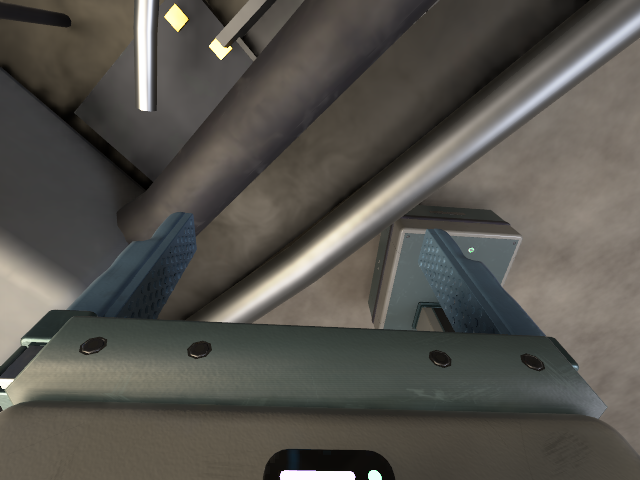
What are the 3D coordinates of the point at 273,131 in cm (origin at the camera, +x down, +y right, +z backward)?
(-9.1, -3.9, -28.0)

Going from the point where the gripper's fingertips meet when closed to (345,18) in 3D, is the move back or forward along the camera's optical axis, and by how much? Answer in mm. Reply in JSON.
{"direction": "forward", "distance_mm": 69}

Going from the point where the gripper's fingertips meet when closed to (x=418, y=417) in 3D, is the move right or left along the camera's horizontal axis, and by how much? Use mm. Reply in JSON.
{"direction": "right", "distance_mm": 22}

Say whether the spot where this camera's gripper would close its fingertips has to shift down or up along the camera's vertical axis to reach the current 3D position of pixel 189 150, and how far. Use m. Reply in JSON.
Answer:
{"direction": "up", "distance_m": 0.080}

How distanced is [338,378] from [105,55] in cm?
42.9

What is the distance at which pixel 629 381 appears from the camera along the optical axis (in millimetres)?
1944

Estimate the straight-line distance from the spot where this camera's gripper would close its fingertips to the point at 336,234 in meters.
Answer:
0.238

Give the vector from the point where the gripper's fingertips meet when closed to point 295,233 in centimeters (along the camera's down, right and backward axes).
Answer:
(-0.8, -2.9, -29.6)

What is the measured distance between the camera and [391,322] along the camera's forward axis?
1322 mm

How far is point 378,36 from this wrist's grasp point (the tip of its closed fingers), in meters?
0.174

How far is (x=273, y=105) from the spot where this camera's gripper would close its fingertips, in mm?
151

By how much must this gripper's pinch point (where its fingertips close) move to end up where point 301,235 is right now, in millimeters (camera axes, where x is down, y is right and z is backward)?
(-5, -21, -286)

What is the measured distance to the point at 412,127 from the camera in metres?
0.398

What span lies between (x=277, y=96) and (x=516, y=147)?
129.7cm

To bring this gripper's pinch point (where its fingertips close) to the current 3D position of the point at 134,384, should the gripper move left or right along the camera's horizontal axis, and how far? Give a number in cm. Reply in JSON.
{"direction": "left", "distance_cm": 2.9}

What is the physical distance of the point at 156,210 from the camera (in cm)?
32.7

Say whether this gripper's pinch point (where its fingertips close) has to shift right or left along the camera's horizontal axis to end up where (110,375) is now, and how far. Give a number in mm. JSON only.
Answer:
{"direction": "left", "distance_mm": 34}

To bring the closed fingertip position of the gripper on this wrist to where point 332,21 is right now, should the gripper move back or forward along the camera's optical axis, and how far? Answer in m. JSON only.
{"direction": "forward", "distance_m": 0.070}

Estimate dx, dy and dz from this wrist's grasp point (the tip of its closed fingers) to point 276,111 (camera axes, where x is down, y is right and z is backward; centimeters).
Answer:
(-10.3, -3.1, -10.5)

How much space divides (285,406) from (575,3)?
1.567ft
